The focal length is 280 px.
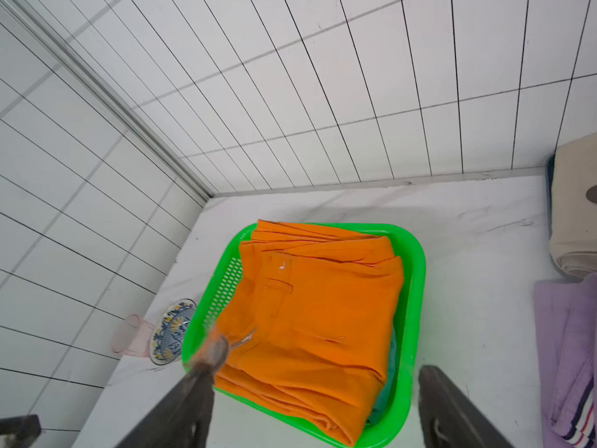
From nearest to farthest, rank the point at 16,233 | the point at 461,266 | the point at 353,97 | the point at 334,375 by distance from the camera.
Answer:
the point at 334,375 → the point at 461,266 → the point at 353,97 → the point at 16,233

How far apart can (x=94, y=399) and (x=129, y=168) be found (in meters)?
0.524

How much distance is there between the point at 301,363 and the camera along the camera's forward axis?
0.366m

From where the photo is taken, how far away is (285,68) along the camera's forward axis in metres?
0.488

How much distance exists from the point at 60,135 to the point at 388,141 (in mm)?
704

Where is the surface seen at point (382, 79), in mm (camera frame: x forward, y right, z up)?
(441, 136, 216)

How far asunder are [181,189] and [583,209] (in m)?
0.916

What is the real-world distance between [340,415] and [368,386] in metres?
0.045

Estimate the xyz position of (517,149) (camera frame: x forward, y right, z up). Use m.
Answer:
(0.446, 0.369, 0.117)

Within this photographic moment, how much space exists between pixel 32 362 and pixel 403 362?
731 millimetres

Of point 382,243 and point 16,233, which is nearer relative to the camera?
point 382,243

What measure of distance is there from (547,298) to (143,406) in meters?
0.715

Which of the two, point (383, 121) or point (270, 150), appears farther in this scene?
point (270, 150)

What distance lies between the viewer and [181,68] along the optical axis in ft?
1.873

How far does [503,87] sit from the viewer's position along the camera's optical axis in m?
0.385

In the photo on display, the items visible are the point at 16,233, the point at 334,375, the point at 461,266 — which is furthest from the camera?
the point at 16,233

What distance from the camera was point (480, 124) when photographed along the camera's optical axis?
43.8cm

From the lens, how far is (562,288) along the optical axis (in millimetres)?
332

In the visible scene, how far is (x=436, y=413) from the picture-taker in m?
0.082

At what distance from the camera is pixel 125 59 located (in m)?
0.606

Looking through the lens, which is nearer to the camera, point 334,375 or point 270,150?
point 334,375

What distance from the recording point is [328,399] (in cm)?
31.9

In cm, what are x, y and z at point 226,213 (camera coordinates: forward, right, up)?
(81.6, -19.9, 2.9)
